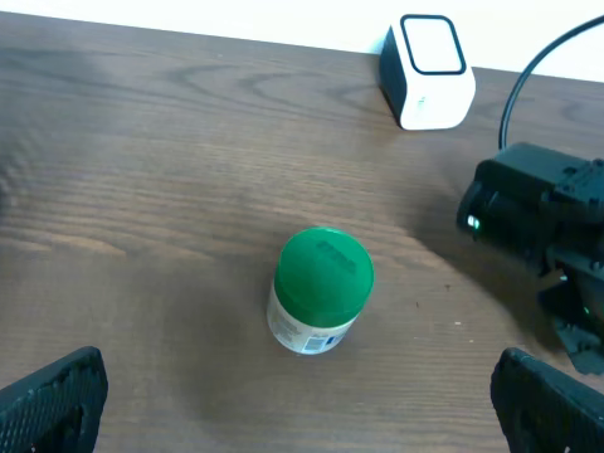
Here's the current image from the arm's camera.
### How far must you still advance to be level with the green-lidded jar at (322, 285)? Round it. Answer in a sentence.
The green-lidded jar at (322, 285) lies ahead of the gripper tips, along the gripper axis, by 15 centimetres.

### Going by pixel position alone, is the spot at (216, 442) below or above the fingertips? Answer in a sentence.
In the picture, the spot at (216, 442) is below the fingertips.

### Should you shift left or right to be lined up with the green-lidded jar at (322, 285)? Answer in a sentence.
With the gripper as reference, the green-lidded jar at (322, 285) sits to the right.

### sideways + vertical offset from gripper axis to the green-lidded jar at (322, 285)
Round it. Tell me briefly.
Shift 2 centimetres right and 8 centimetres down.

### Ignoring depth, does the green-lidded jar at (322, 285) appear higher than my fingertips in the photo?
Yes.

